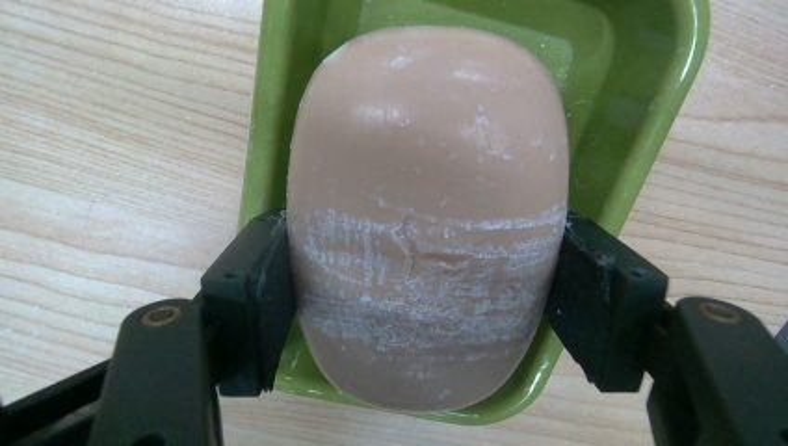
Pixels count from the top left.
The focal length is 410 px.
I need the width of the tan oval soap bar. approximately 2.1 in
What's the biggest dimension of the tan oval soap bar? approximately 3.0 in
